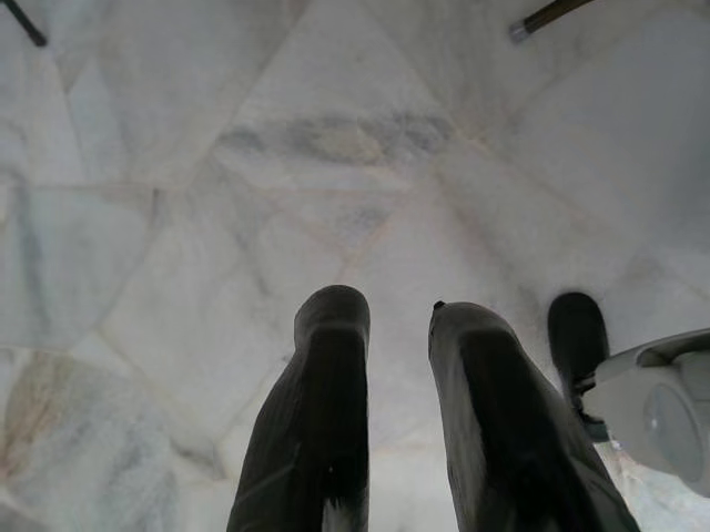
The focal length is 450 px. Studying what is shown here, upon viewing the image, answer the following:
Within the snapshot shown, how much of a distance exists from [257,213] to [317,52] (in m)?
0.280

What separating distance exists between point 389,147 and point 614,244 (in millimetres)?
348

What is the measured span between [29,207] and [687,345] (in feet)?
3.526

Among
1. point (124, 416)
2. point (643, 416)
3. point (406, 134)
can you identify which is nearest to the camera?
point (643, 416)

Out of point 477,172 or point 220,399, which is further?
point 220,399

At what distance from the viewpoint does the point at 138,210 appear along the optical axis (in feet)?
2.692

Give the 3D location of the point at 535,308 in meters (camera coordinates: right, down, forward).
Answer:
(0.254, 0.063, 0.639)

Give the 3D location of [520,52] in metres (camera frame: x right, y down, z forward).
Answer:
(0.238, -0.307, 0.649)

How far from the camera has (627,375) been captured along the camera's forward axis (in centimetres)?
34.6

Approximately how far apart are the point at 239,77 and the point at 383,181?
32.2cm

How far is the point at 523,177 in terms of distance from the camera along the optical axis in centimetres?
64.3

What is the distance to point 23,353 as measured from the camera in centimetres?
87.3

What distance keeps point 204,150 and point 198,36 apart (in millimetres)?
219

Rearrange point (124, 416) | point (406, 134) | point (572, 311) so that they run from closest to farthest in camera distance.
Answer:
point (572, 311), point (406, 134), point (124, 416)

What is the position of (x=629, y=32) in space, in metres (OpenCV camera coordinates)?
(0.378, -0.321, 0.618)

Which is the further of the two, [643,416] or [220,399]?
[220,399]

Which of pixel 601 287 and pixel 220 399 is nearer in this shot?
pixel 601 287

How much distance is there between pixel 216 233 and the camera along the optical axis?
2.521 feet

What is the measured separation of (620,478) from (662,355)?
15.38 inches

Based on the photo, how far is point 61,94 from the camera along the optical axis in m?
0.893

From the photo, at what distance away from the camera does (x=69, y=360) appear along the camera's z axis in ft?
2.761

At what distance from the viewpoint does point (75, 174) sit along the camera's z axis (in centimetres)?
87.2

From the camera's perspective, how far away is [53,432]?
2.767ft
